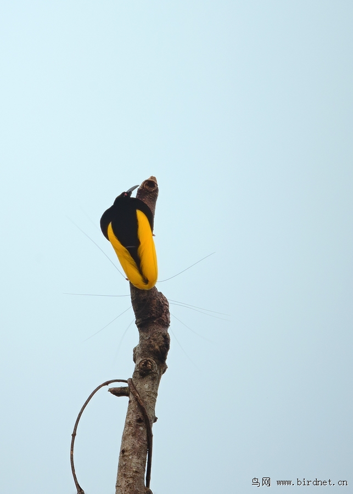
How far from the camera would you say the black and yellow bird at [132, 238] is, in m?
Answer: 1.25m.
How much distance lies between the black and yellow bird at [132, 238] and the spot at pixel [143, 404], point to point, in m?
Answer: 0.36m.
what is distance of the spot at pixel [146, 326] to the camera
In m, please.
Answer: 1.26m.
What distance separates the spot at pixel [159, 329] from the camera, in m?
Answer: 1.25m.
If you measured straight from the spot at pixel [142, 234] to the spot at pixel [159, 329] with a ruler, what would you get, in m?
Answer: 0.21m.
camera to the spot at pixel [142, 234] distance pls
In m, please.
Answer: 1.26m.
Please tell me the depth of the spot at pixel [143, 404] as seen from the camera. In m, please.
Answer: 1.13m.
